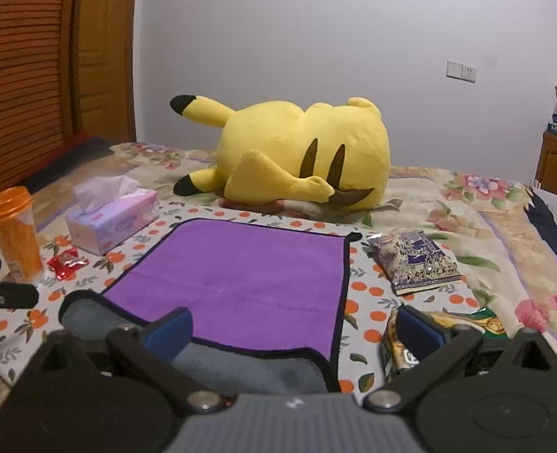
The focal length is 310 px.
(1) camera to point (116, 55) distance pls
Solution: 1529 mm
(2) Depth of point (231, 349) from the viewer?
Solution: 283 mm
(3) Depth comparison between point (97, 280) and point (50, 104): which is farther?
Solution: point (50, 104)
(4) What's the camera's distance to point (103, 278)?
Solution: 386 mm
